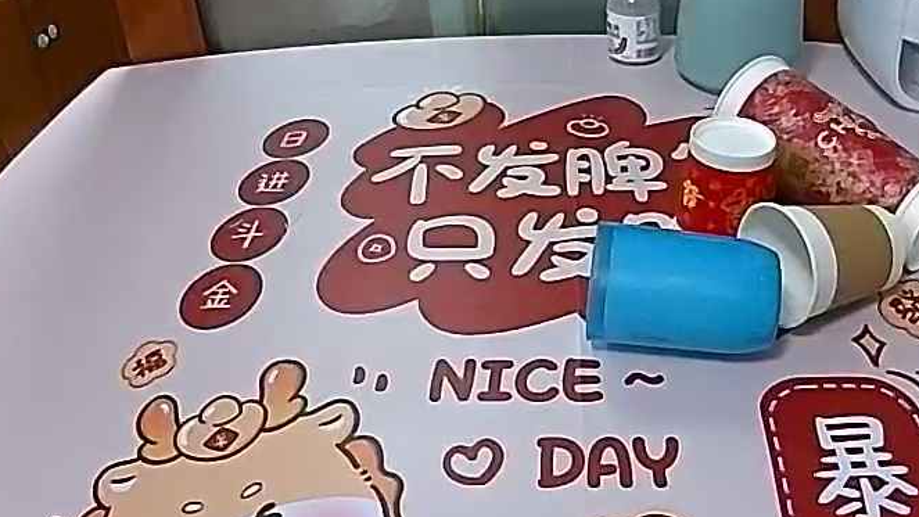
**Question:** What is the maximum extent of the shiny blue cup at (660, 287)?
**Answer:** 101 mm

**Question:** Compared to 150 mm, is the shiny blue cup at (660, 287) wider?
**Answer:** No

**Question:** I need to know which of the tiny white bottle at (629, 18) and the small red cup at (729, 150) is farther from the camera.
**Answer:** The tiny white bottle

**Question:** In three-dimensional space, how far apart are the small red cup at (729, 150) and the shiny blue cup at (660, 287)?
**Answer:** 114 mm

